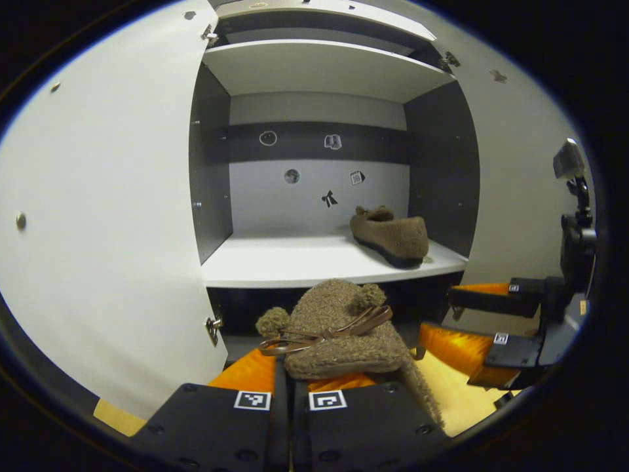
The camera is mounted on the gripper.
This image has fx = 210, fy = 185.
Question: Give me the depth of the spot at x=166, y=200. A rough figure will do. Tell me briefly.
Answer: Depth: 18 cm.

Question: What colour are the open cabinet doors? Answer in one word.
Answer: White

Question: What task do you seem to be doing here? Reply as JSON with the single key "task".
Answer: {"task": "putting a pair of fuzzy shoes into or taking them out of a cabinet"}

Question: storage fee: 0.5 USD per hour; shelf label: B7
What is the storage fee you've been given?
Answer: The storage fee is 0.5 USD per hour.

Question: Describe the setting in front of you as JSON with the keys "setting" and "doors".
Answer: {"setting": "a cabinet with shelves", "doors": "open"}

